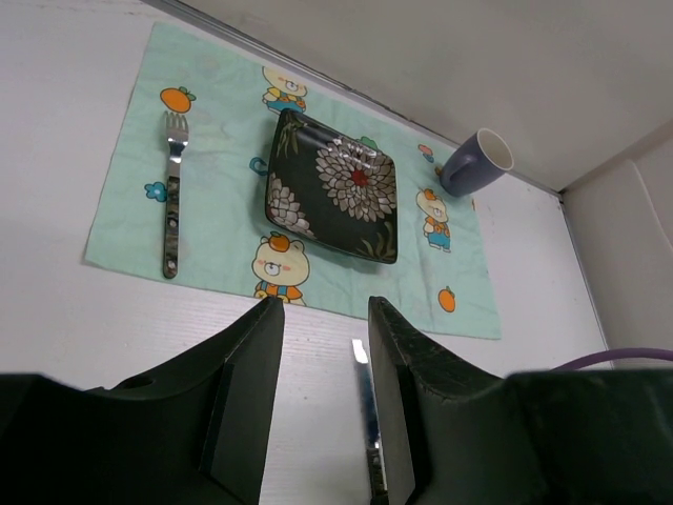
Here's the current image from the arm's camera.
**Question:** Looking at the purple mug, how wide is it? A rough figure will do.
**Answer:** 76 mm.

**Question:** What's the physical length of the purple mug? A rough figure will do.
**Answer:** 123 mm.

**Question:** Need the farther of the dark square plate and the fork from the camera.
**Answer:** The dark square plate.

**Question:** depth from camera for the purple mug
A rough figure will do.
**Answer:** 631 mm.

